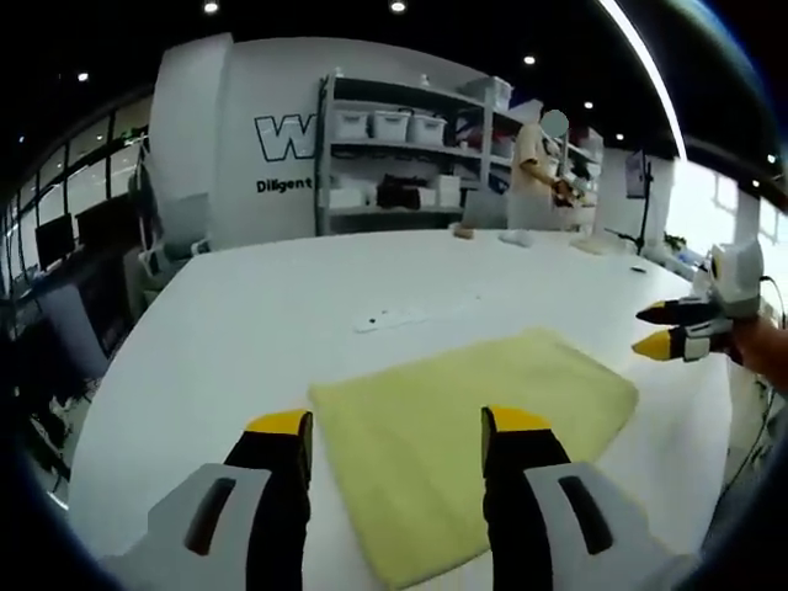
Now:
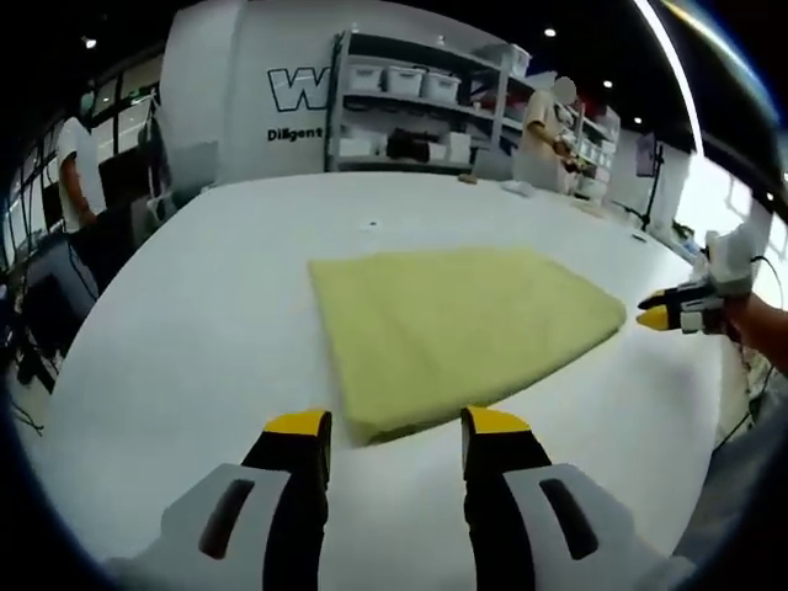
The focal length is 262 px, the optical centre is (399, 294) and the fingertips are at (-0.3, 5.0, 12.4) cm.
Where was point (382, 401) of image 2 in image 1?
[402, 557]
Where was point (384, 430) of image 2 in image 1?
[406, 581]
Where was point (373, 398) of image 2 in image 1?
[393, 554]
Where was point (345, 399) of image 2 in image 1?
[367, 555]
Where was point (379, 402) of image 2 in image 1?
[399, 558]
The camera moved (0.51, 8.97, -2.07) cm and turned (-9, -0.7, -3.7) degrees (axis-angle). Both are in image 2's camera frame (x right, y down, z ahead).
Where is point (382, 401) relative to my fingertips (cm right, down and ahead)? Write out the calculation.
In image 1: (402, 557)
Lens distortion: too large to triangulate
Estimated depth ≈ 15.6 cm
Right of the camera ≈ -1.1 cm
Down from the camera ≈ 6.8 cm
From the fingertips = (right, down, depth) - fingertips = (-1.1, 6.8, 15.6) - (-0.3, 5.0, 12.4) = (-0.8, 1.8, 3.2) cm
Is that point where the fingertips would close? no
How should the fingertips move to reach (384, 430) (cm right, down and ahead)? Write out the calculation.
In image 1: (406, 581)
Lens distortion: too large to triangulate
Estimated depth ≈ 13.9 cm
Right of the camera ≈ -0.9 cm
Down from the camera ≈ 8.0 cm
From the fingertips = (right, down, depth) - fingertips = (-0.9, 8.0, 13.9) - (-0.3, 5.0, 12.4) = (-0.6, 3.0, 1.5) cm
Is that point where the fingertips would close? no
